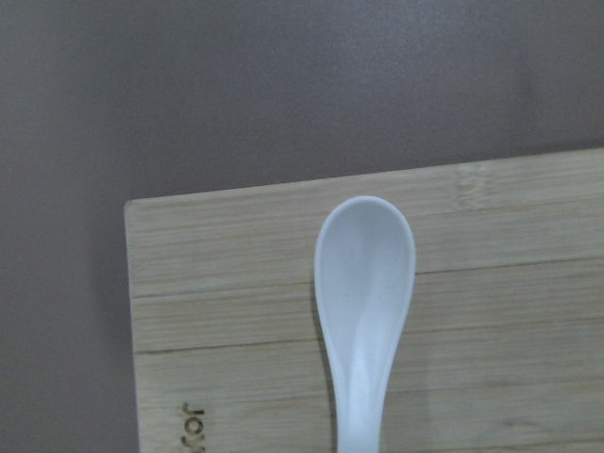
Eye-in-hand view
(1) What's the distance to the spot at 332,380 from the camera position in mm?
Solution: Approximately 172 mm.
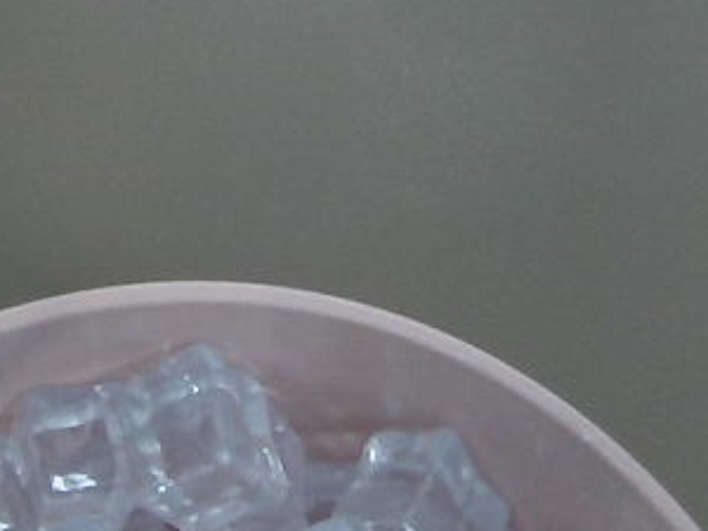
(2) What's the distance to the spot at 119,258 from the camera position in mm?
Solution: Approximately 275 mm.
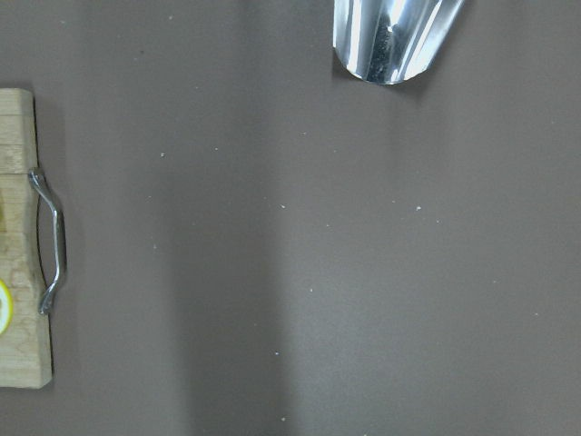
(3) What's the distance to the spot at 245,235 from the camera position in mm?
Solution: Approximately 335 mm.
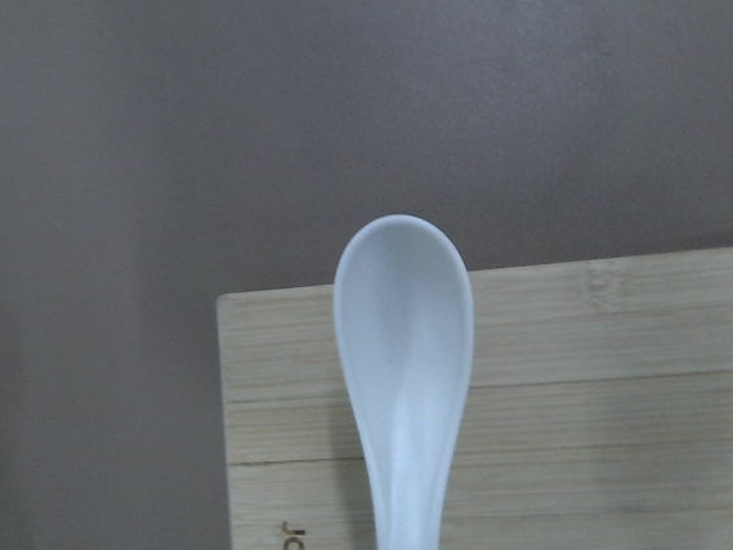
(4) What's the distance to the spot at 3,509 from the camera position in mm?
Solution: Approximately 247 mm.
